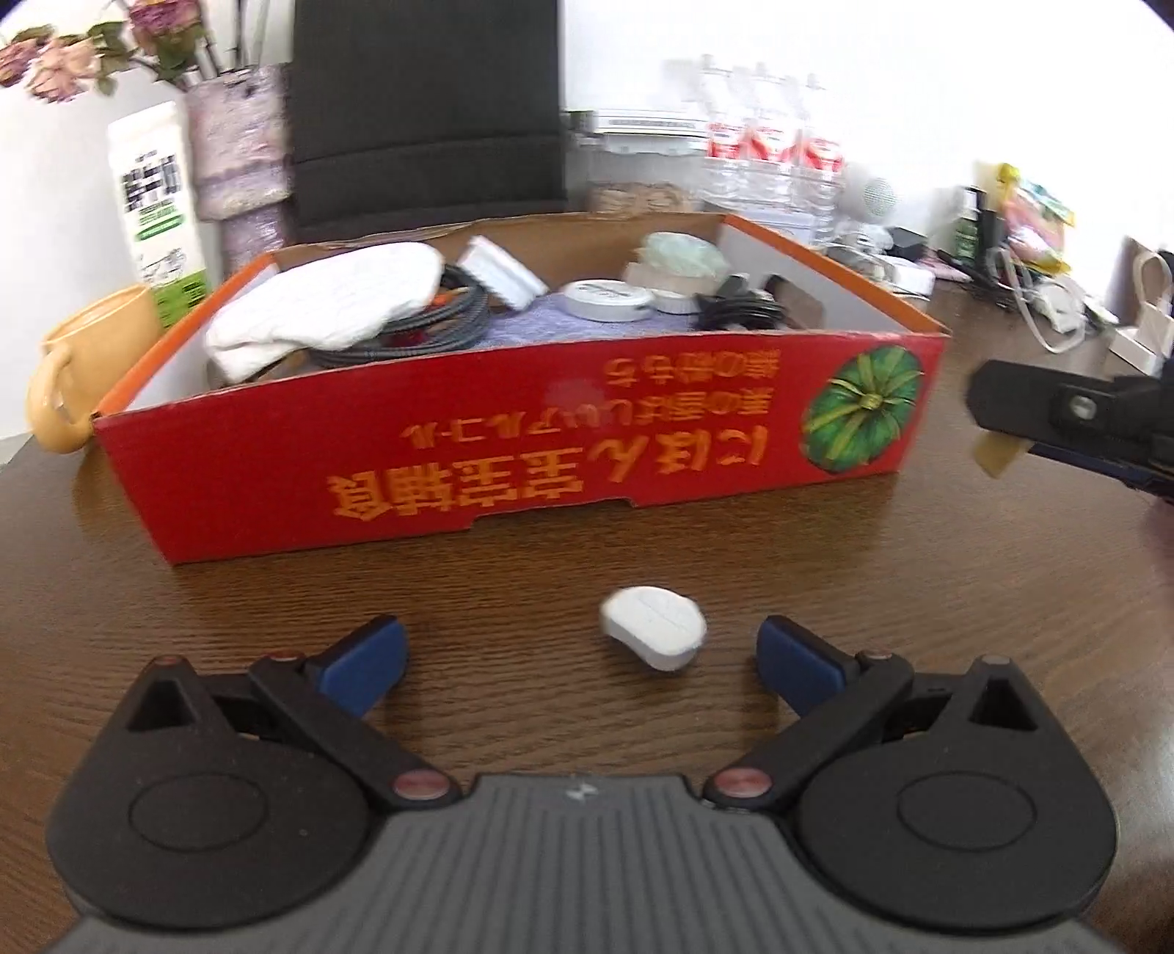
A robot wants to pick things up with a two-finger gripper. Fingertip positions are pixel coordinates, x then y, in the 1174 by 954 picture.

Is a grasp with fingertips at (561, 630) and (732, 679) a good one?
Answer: Yes

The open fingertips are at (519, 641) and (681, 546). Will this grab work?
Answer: No

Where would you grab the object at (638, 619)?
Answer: [[601, 682], [701, 599]]

